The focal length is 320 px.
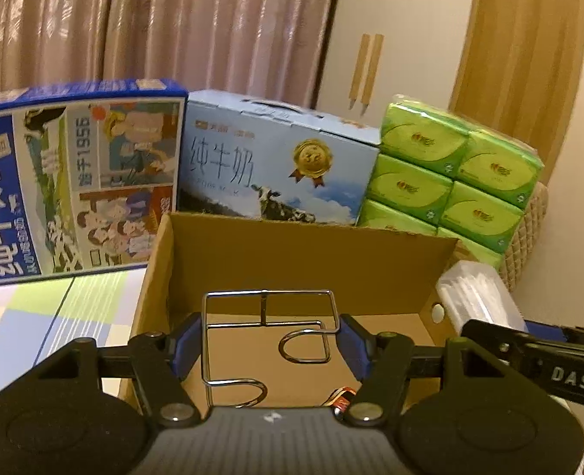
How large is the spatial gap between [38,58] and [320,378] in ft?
4.84

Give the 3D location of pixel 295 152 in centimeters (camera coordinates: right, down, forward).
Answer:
(0.5, -9.8, 36.6)

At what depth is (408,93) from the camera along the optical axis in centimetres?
67.6

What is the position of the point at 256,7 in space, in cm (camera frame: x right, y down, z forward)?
(-12.0, -87.7, 99.0)

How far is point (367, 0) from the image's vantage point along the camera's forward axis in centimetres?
80.8

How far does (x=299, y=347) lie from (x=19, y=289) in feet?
1.15

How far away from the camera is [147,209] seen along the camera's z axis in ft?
1.12

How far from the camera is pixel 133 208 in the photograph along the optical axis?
33.1 cm

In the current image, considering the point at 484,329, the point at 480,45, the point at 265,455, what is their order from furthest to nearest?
the point at 480,45, the point at 484,329, the point at 265,455

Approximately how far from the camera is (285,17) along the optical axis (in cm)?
106.3

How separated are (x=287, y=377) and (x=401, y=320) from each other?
18.1cm

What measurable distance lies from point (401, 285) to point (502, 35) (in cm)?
58.1

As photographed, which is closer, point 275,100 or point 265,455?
point 265,455

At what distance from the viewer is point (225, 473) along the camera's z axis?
0.139 ft

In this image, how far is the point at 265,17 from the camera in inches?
39.85

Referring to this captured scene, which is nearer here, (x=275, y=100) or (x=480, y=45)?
(x=480, y=45)

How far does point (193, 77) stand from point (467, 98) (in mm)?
1003

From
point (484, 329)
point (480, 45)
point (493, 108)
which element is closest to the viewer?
point (484, 329)

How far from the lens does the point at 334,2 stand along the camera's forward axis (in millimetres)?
1026

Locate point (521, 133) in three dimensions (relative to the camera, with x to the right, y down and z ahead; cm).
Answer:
(56.6, -25.3, 61.1)

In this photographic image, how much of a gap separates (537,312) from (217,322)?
94.4cm

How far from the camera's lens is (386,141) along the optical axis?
0.46 meters

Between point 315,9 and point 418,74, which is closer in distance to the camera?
point 418,74
